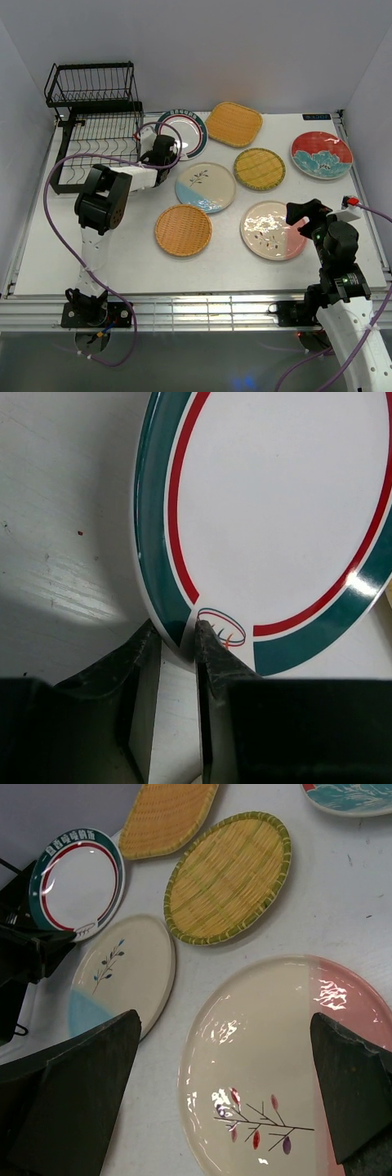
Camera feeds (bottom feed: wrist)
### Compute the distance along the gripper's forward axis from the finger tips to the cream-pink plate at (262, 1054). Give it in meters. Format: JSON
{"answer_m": 0.051}

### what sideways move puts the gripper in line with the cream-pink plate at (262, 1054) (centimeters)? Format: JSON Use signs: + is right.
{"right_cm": 2.8}

